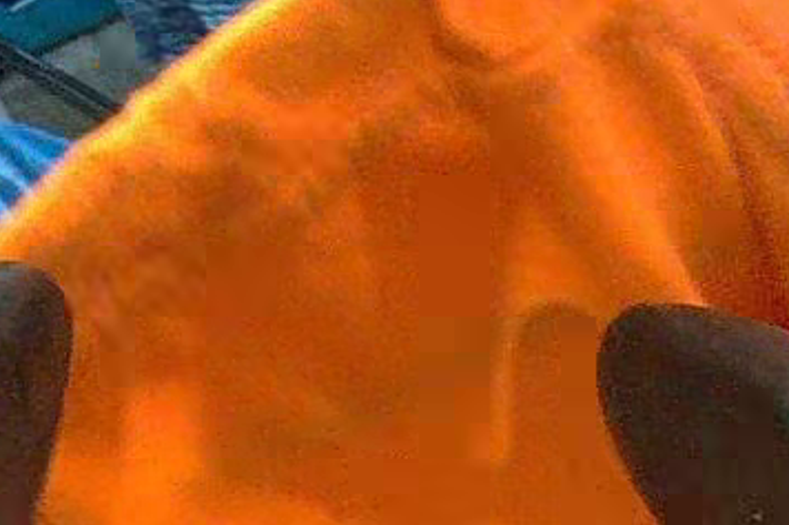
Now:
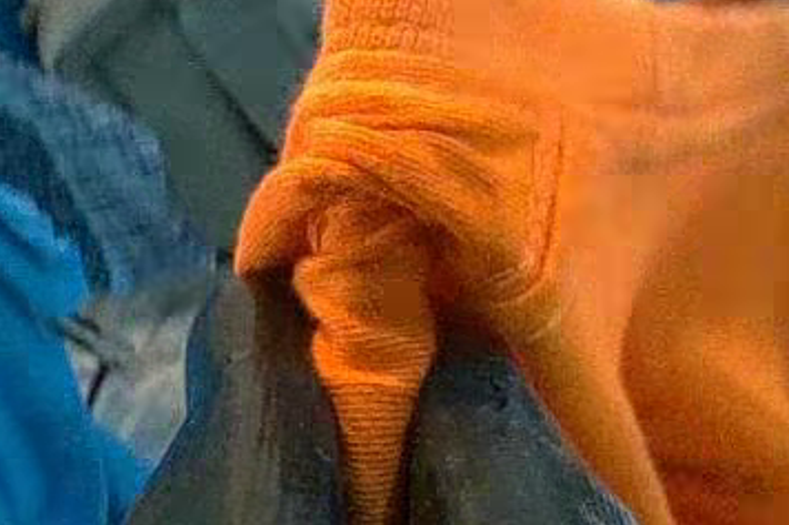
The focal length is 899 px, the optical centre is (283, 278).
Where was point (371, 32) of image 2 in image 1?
moved
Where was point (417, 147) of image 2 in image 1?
moved
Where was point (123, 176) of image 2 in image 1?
hidden
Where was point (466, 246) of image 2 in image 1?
moved
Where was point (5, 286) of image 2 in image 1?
hidden
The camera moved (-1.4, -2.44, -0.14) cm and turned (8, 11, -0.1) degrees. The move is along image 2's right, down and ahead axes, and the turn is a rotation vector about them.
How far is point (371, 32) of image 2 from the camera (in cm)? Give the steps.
Same point in image 1: it moved, so can't triangulate
Estimated depth ≈ 7.5 cm
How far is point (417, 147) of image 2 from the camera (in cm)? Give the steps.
Same point in image 1: it moved, so can't triangulate
Estimated depth ≈ 7.0 cm
